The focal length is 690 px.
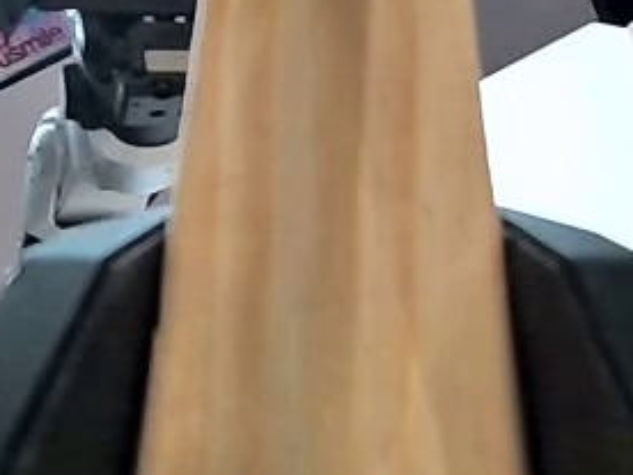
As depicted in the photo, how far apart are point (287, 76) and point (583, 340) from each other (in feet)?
0.16

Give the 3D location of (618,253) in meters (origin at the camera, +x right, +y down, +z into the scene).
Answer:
(0.031, 0.002, 0.071)

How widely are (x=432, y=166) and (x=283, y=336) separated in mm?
28

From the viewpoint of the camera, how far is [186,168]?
8.7 cm

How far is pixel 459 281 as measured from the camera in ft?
0.26

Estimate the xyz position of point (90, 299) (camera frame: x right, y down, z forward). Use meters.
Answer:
(-0.021, 0.006, 0.066)

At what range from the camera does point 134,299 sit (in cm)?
7.4

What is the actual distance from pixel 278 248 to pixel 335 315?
0.01m

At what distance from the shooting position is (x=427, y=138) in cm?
8.6

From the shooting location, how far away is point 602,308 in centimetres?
6.4

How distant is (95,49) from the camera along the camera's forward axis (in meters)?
0.29

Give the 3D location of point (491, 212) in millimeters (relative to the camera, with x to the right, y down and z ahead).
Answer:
(21, -3, 84)

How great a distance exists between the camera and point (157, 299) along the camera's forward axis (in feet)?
0.27

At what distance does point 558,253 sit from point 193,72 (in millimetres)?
52

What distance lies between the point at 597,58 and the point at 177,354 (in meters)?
0.84

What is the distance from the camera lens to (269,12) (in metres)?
0.09

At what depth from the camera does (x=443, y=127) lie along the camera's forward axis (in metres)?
0.09

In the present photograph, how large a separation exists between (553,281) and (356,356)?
0.86 inches
